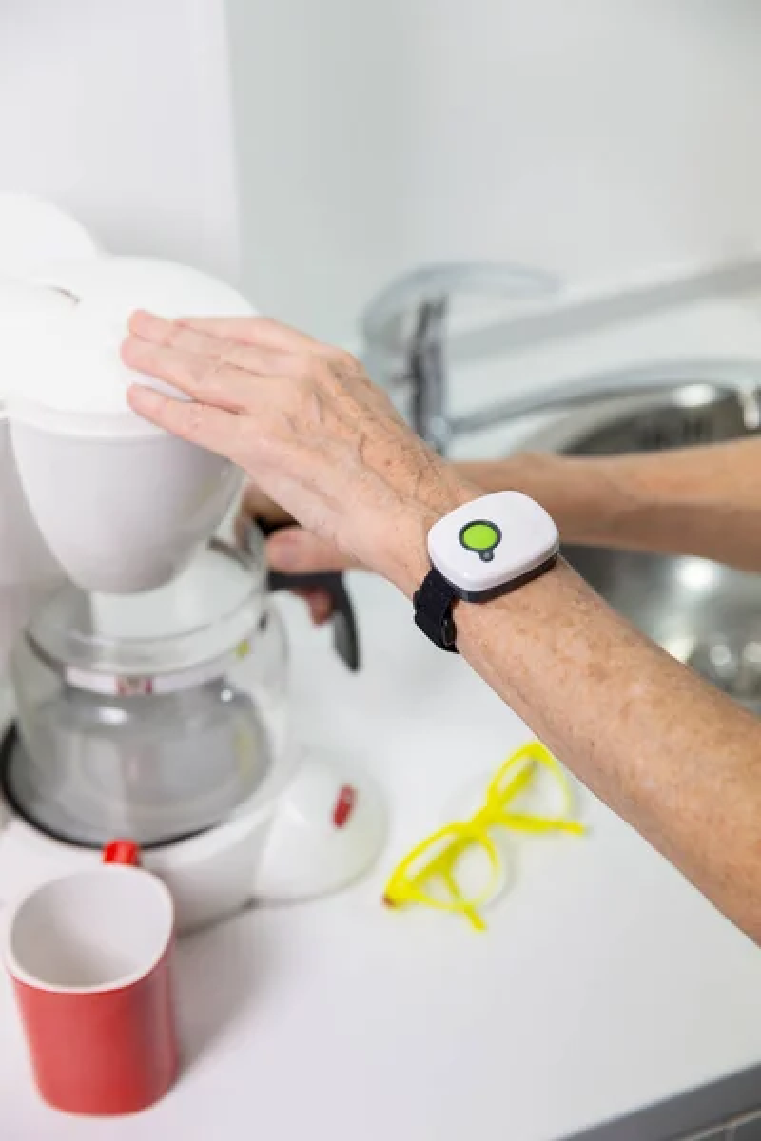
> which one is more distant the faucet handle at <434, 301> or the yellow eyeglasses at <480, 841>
faucet handle
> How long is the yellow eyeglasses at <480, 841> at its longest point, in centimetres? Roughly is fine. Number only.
13
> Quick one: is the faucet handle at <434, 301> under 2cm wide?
Nope
